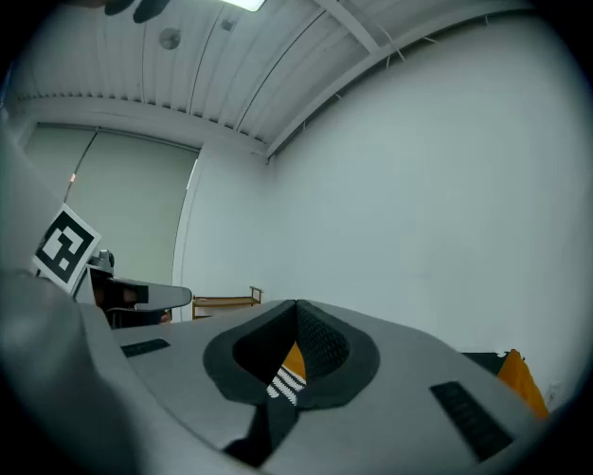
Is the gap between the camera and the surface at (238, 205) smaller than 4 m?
yes
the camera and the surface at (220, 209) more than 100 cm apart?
yes
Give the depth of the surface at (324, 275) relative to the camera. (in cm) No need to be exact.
105 cm
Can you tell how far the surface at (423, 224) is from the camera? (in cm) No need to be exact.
57 cm
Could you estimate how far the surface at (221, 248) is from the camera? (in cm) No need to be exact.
156 cm
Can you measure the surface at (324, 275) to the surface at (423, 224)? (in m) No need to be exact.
0.72 m
